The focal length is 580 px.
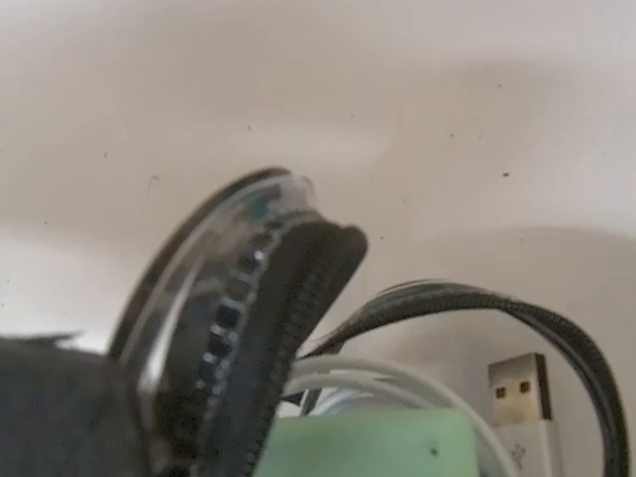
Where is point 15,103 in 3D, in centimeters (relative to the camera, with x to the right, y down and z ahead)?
(-13.0, -5.2, 26.7)

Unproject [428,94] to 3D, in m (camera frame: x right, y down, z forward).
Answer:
(0.032, -0.037, 0.168)

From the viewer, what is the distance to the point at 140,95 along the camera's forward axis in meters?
0.228

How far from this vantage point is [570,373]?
0.422ft

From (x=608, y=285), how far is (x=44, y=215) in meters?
0.205

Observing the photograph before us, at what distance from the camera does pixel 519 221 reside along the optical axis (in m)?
0.145

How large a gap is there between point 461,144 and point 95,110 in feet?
0.490

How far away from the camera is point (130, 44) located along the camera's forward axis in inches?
9.39

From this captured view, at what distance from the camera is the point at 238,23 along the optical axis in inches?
8.36

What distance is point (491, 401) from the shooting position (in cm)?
13.5

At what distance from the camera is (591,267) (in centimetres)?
13.3

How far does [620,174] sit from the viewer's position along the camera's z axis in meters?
0.137

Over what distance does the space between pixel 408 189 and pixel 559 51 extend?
0.162 feet

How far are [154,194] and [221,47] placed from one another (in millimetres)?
53

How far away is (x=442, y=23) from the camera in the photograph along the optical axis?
17.2 cm

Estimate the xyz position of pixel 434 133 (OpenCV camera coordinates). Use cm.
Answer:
(3.3, -2.6, 16.3)

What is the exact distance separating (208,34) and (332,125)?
0.067 meters
